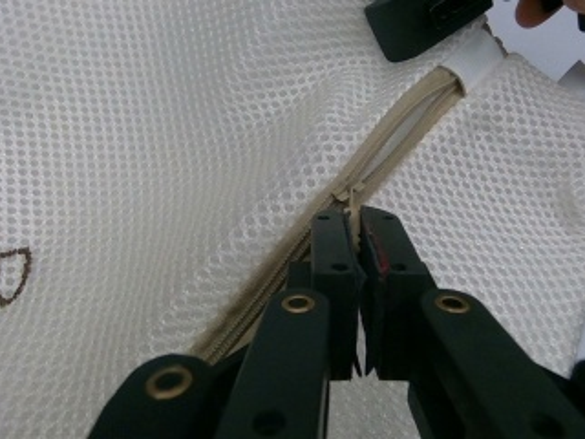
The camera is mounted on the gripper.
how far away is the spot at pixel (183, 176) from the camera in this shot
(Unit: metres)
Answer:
0.169 metres
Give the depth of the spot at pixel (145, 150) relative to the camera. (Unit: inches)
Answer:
6.9 inches
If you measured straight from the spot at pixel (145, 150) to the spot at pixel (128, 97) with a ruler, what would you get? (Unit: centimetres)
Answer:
2.6 centimetres
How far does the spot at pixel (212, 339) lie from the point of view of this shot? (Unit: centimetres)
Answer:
10.3 centimetres
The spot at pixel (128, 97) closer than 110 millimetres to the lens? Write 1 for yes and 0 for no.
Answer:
0
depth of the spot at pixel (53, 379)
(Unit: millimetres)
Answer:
116 millimetres
